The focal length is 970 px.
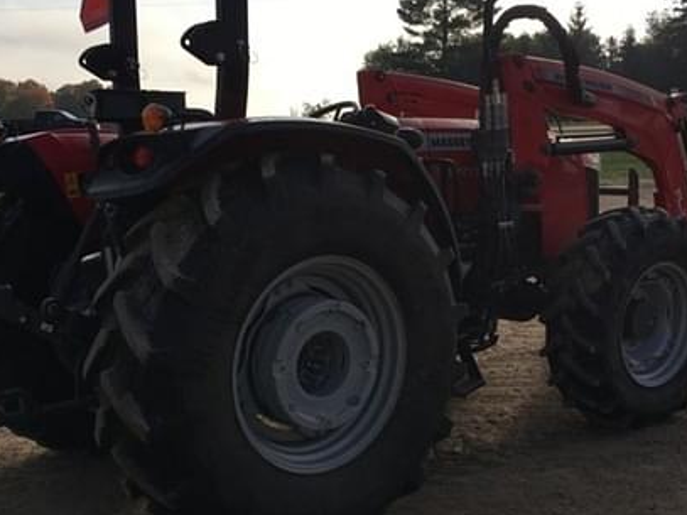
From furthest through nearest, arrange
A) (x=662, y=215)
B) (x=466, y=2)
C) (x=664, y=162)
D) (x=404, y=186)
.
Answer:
(x=466, y=2) → (x=664, y=162) → (x=662, y=215) → (x=404, y=186)

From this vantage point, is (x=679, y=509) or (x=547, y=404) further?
(x=547, y=404)

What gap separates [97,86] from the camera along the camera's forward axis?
4023mm

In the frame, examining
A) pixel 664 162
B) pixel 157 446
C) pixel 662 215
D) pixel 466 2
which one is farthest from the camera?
pixel 466 2

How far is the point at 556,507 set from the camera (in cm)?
386

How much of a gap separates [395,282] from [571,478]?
1.37m

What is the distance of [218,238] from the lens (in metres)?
3.04

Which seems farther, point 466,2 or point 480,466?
point 466,2

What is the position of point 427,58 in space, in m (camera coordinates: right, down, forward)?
(4.82, -11.38, 55.89)

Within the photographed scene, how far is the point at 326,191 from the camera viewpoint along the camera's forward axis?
328cm

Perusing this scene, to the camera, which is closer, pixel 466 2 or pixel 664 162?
pixel 664 162

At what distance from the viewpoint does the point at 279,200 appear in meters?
3.17

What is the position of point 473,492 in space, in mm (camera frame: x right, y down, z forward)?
(545, 984, 4062)

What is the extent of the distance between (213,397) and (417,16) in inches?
2405

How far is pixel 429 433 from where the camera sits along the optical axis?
11.9ft

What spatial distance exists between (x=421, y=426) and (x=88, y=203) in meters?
1.66

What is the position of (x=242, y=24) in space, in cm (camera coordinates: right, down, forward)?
(-37, -85, 358)

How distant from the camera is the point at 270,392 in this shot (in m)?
3.35

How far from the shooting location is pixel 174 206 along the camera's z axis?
10.3 feet

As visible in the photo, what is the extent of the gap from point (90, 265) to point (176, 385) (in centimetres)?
103

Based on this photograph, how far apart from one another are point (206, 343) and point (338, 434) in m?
0.75

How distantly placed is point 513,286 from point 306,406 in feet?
6.19

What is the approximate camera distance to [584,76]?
5.25 m
